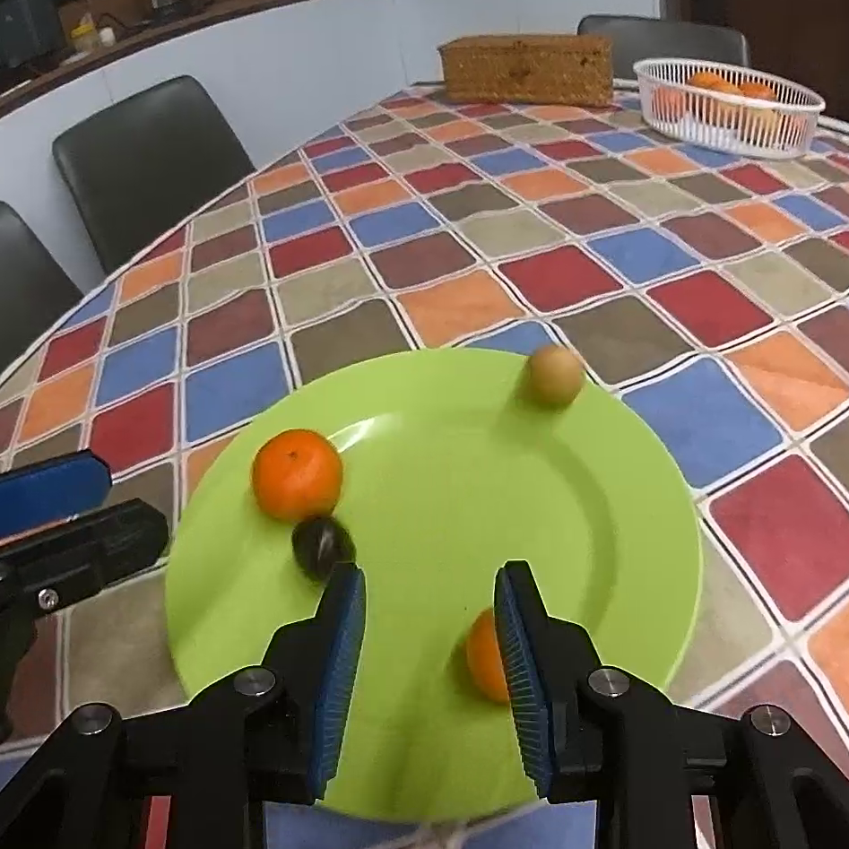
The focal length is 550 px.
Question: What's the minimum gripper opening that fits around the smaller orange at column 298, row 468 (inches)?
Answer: 1.6 in.

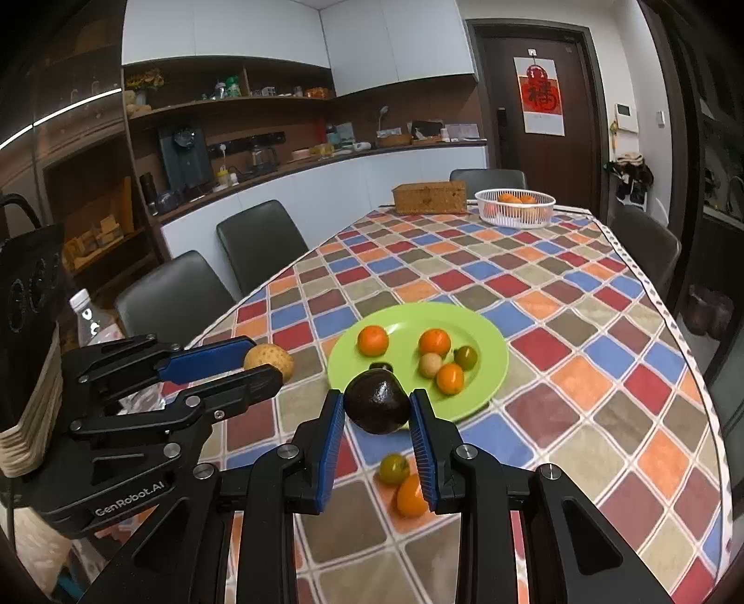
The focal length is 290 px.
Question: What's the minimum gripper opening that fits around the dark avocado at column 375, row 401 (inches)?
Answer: 1.0 in.

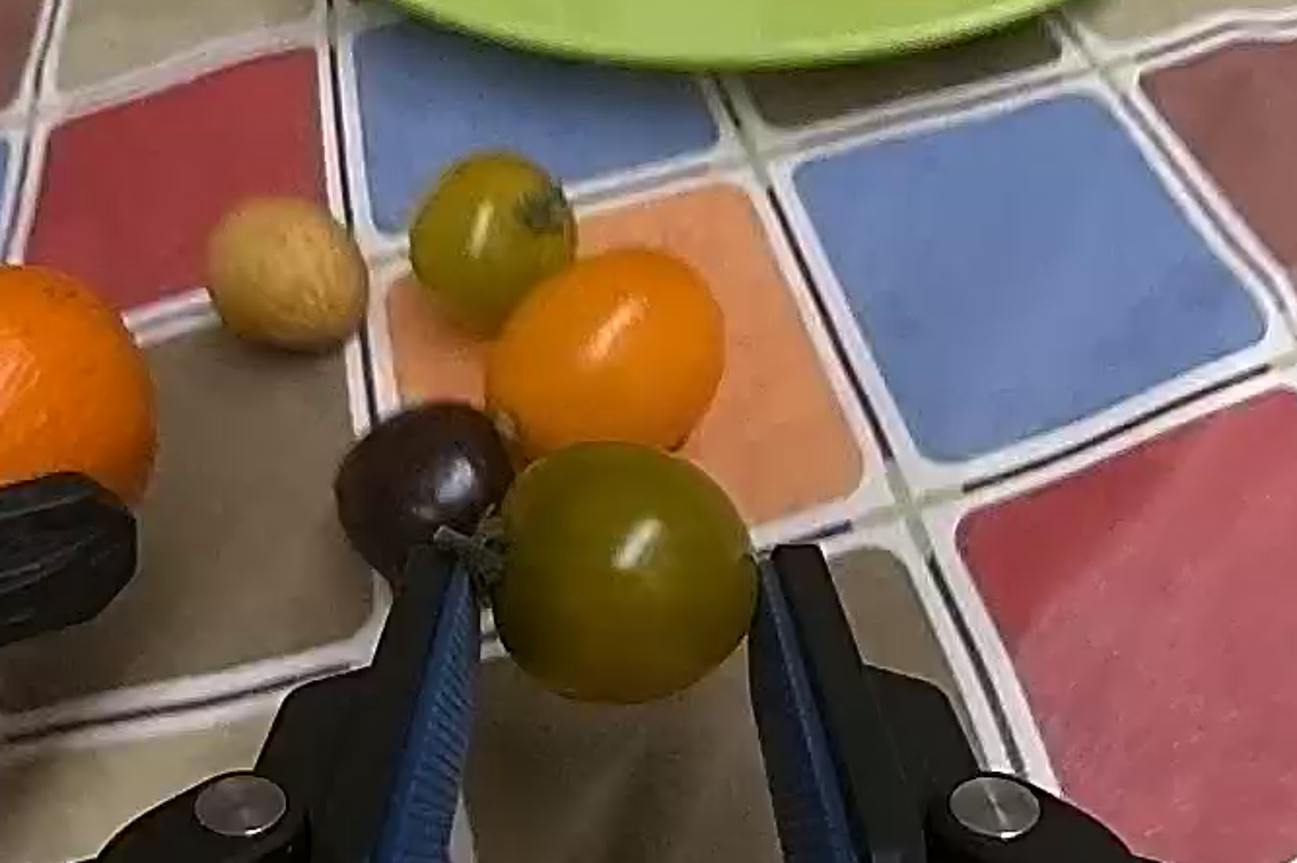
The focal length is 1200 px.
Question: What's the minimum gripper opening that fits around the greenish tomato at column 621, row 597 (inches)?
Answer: 1.0 in.

